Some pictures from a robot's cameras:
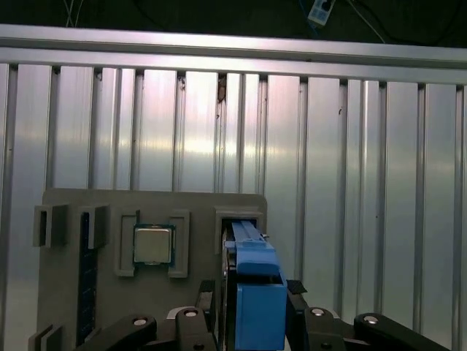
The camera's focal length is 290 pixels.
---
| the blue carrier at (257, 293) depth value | 116 mm |
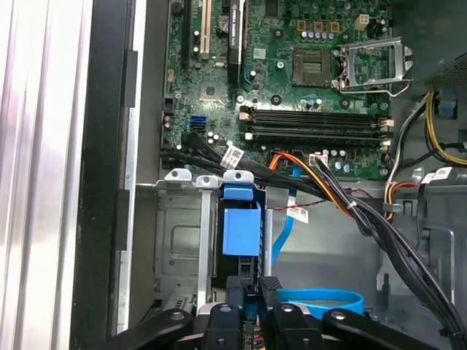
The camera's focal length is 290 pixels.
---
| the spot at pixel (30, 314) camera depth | 317 mm |
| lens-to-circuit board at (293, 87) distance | 316 mm |
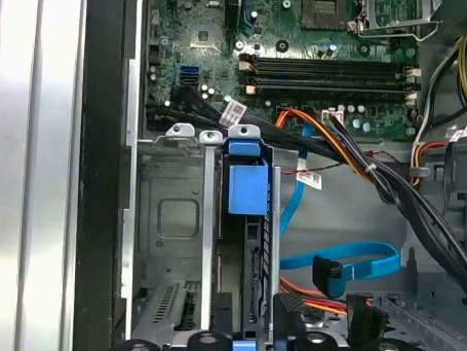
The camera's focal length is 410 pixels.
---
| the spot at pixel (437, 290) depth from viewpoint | 345 mm |
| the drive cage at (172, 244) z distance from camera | 376 mm |
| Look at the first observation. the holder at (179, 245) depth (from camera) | 260 mm |
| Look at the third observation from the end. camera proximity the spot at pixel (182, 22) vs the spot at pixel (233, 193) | The spot at pixel (233, 193) |
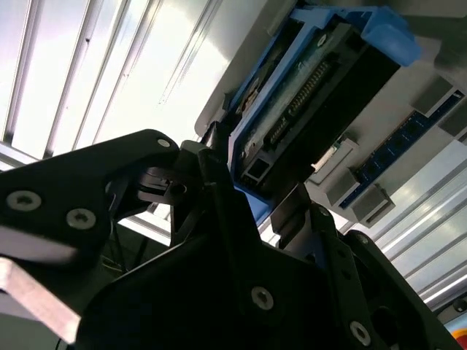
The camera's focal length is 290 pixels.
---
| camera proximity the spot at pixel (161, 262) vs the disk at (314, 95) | The spot at pixel (161, 262) |
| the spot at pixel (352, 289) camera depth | 79 mm |
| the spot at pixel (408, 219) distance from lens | 323 mm |
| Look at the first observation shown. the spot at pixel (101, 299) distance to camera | 264 mm |
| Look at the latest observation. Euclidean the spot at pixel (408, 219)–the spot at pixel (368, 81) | 287 mm |
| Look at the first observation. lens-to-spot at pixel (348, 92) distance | 287 mm |
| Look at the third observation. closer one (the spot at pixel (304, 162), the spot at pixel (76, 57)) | The spot at pixel (304, 162) |
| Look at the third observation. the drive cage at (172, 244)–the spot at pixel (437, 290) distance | 231 mm |
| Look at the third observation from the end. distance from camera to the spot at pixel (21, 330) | 315 mm |
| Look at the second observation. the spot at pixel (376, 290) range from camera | 320 mm |
